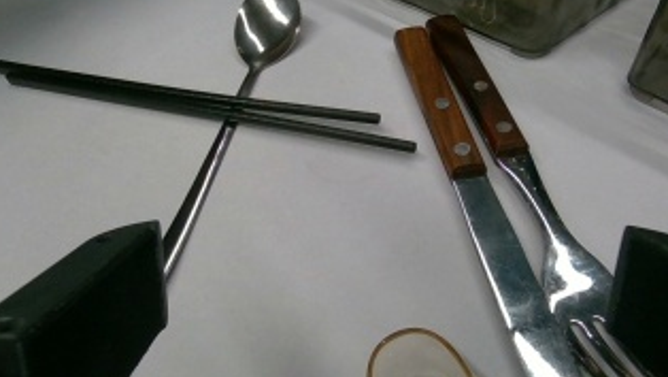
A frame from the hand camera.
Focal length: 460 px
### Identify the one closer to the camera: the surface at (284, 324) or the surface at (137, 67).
surface at (284, 324)

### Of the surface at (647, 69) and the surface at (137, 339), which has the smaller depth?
surface at (137, 339)

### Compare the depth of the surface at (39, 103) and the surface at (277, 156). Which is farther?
surface at (39, 103)

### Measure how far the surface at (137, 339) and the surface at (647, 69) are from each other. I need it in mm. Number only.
201

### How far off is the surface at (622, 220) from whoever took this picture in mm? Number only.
150

